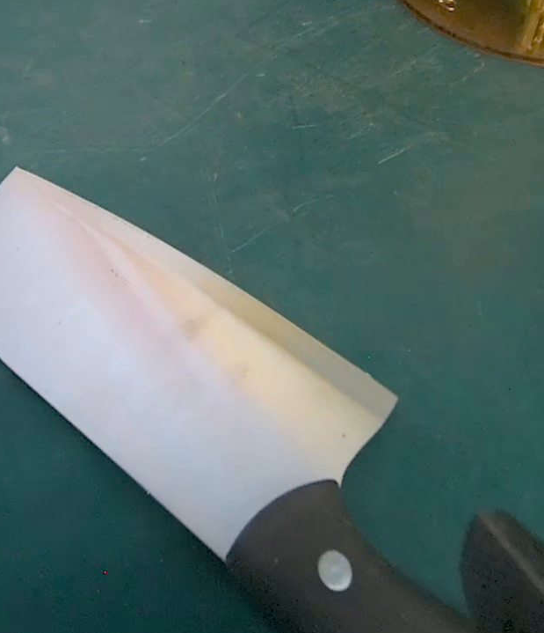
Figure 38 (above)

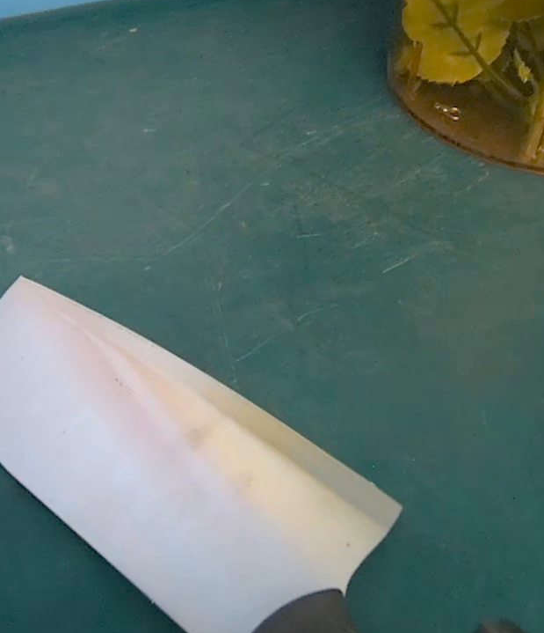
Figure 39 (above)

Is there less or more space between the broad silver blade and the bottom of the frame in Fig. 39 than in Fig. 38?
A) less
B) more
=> A) less
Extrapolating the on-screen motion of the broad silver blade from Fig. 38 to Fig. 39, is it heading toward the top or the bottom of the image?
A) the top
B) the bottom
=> B) the bottom
